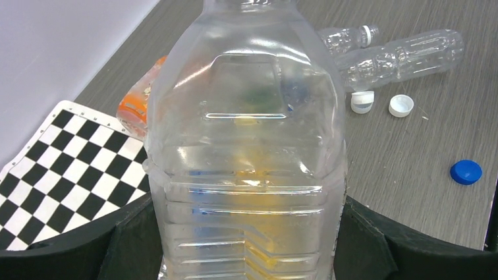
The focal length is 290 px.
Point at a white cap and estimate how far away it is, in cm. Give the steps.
Pixel: (401, 105)
Opposite edges: (395, 116), (405, 95)
Size in pixels = √((405 − 395)² + (116 − 95)²) = 23 px
True size ≈ 3.4 cm
Distance from the camera = focal length × true size / size in pixels = 290 × 3.4 / 23 = 42.9 cm
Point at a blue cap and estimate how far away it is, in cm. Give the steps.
Pixel: (465, 169)
Opposite edges: (466, 160), (466, 184)
Size in pixels = 184 − 160 = 24 px
True size ≈ 3.1 cm
Distance from the camera = focal length × true size / size in pixels = 290 × 3.1 / 24 = 37.5 cm
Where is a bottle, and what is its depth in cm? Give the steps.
Pixel: (412, 57)
Opposite edges: (396, 40), (406, 79)
Size in pixels = √((406 − 396)² + (79 − 40)²) = 40 px
True size ≈ 5.8 cm
Distance from the camera = focal length × true size / size in pixels = 290 × 5.8 / 40 = 42.0 cm
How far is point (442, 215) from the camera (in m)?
0.341
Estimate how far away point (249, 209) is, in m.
0.103
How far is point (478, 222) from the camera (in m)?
0.330
